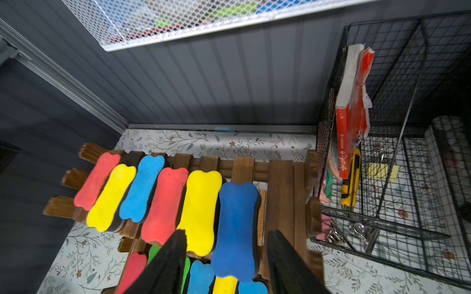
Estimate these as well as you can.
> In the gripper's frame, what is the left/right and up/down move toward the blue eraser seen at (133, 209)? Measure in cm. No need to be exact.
10 cm to the left; 5 cm down
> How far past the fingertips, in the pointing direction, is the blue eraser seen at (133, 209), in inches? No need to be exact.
3 in
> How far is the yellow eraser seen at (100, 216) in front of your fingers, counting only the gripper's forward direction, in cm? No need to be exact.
7 cm
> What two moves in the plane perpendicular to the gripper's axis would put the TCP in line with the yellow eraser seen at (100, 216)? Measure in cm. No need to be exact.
14 cm to the left; 6 cm down
